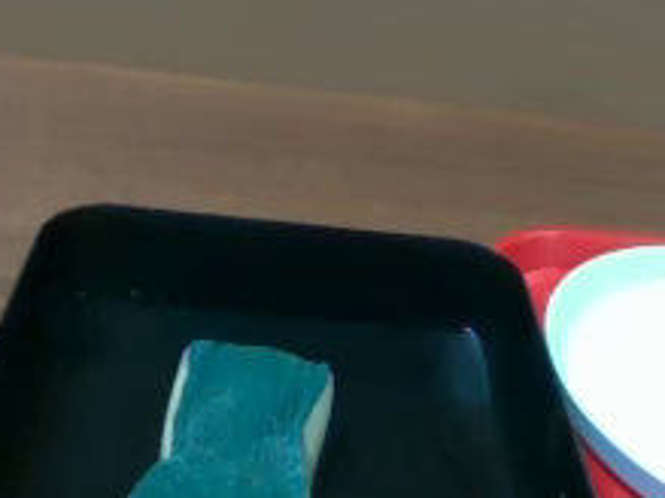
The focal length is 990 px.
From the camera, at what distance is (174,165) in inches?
20.21

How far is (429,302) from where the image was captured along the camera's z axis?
40.4 centimetres

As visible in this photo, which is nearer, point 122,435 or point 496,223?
point 122,435

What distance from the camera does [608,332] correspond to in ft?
1.394

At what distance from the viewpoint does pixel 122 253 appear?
0.393m

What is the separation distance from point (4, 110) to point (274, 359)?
27.6cm

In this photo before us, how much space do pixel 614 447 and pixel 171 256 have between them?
183 millimetres

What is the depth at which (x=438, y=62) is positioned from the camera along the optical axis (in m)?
0.619

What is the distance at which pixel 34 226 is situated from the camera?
1.472 feet

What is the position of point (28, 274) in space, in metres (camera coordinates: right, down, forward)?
(-0.106, 0.009, 0.350)

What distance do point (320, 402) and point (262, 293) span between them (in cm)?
7.9

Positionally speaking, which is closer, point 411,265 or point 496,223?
point 411,265

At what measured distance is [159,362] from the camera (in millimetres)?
374

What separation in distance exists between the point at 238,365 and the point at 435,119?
1.015 feet

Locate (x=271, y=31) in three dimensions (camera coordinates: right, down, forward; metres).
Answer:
(-0.037, -0.134, 0.605)

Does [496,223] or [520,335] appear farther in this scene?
[496,223]

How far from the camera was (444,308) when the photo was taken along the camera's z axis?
40.5 centimetres

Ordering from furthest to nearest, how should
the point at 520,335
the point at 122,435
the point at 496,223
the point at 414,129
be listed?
the point at 414,129
the point at 496,223
the point at 520,335
the point at 122,435

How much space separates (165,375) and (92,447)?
0.043 meters

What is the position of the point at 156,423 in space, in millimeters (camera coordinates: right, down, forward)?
(-61, 60, 348)

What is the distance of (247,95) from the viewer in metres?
0.600

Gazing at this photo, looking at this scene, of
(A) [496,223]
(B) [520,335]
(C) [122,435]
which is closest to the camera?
(C) [122,435]

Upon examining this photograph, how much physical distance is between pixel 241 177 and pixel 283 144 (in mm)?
50
